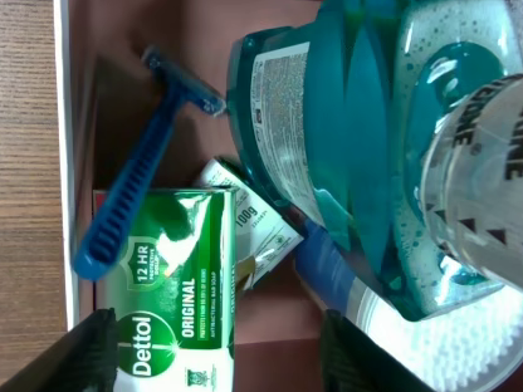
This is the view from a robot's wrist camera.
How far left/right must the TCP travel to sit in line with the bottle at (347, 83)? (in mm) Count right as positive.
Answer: +27
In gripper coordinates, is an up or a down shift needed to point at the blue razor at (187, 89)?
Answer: up
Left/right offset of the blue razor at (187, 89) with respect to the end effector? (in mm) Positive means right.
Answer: -15
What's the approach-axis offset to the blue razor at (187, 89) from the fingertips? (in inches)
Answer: 4.8
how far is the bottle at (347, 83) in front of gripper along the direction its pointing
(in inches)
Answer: 0.5
